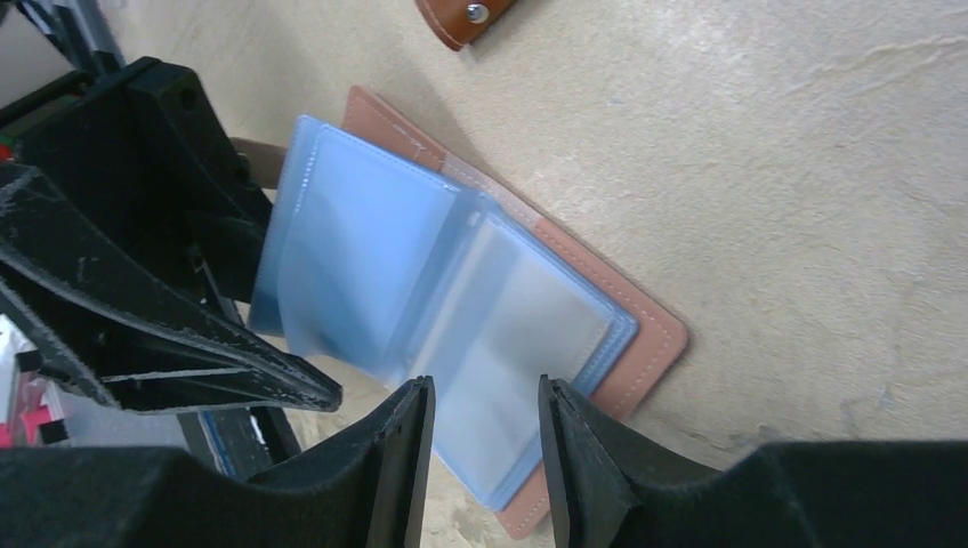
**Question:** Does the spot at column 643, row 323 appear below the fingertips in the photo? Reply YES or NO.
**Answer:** NO.

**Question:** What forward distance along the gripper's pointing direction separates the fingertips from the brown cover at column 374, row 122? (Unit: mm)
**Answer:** 113 millimetres.

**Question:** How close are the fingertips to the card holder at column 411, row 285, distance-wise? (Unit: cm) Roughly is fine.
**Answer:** 6 centimetres.

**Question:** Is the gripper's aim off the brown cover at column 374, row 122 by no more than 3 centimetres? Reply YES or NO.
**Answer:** NO.

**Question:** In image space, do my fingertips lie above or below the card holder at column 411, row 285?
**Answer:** Below.

